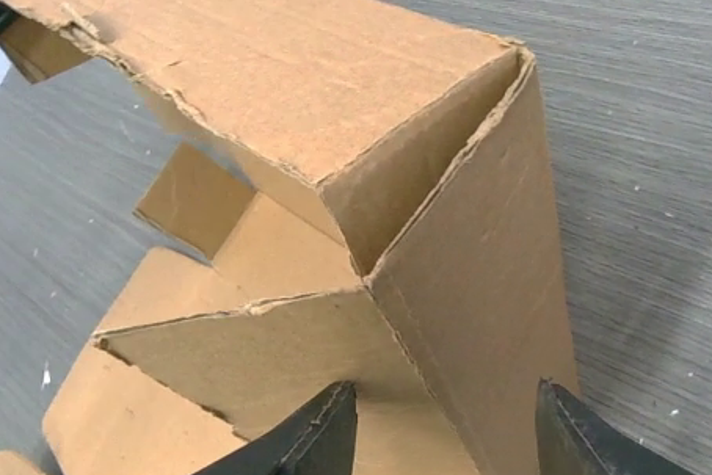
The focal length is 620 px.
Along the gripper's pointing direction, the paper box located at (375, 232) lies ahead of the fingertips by 0.6 centimetres.
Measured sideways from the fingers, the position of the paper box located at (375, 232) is 1.2 centimetres to the left.
